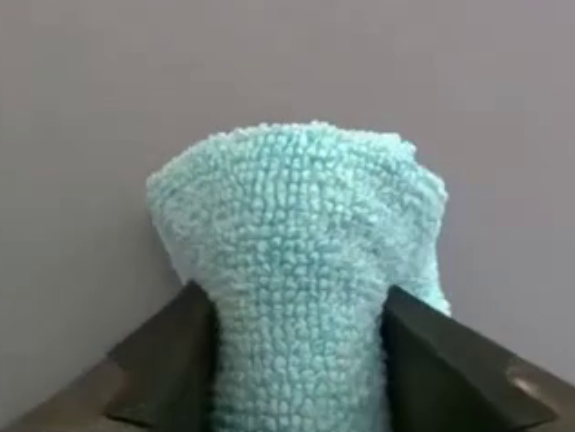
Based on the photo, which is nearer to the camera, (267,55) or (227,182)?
(227,182)

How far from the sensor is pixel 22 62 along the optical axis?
12.0 cm

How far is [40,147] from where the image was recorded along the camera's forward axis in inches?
4.68

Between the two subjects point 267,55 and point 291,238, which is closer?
point 291,238

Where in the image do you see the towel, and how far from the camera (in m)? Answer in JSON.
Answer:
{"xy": [302, 305], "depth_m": 0.091}

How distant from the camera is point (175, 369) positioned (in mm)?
72

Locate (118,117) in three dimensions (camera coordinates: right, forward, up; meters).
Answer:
(-0.037, 0.124, 0.021)

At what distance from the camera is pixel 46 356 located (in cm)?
11.5

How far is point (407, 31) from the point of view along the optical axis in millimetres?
145

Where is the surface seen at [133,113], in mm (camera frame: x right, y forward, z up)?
(-34, 125, 22)

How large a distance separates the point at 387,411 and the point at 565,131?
9.6 cm

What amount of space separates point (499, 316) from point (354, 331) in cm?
6.5

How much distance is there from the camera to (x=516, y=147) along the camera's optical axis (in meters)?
0.15

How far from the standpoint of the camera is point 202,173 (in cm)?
9.8

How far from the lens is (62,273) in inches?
4.63

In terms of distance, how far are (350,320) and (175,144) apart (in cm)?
5.8
